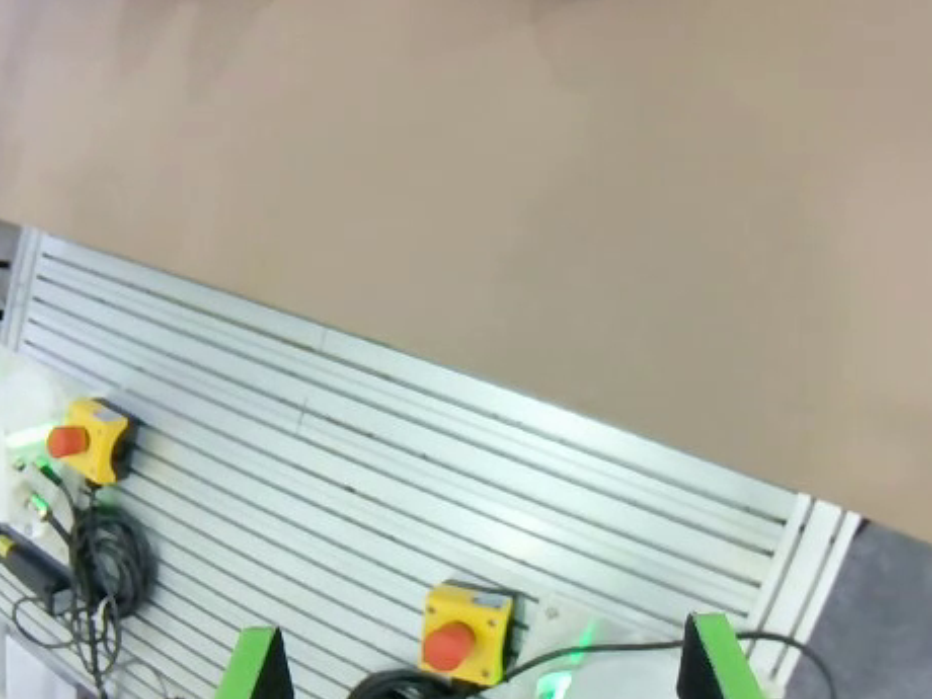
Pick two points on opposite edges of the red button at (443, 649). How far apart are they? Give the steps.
True span ≈ 4.7 cm
Endpoints: (429, 664), (467, 626)
Apparent span = √((467 - 429)² + (664 - 626)²) = 54 px
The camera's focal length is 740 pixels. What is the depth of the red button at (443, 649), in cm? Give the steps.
Depth = focal length × true span / apparent span = 740 × 4.7 / 54 = 64.4 cm
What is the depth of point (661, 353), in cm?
48.8
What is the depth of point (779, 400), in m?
0.465
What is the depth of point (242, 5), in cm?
56.4
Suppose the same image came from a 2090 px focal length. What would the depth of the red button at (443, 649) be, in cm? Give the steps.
Depth = focal length × true span / apparent span = 2090 × 4.7 / 54 = 181.9 cm
